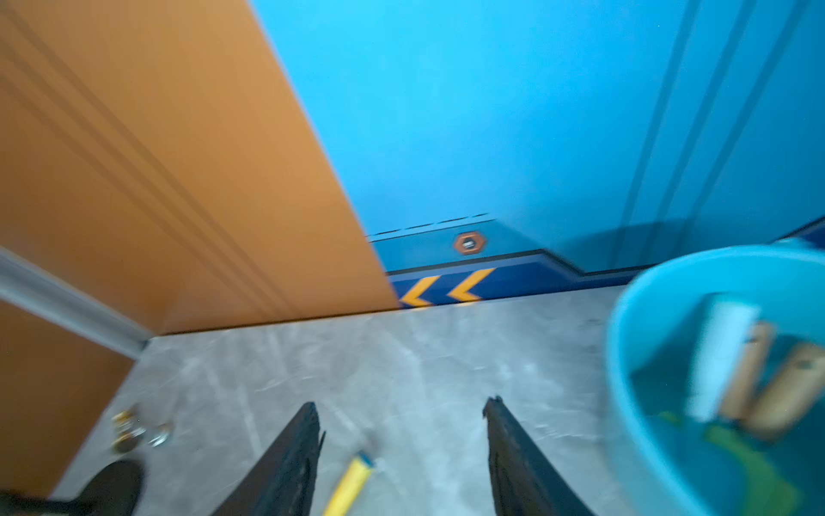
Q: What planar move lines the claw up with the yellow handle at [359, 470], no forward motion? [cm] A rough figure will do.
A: 5 centimeters left, then 26 centimeters down
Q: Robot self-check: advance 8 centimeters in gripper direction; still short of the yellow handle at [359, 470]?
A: Yes
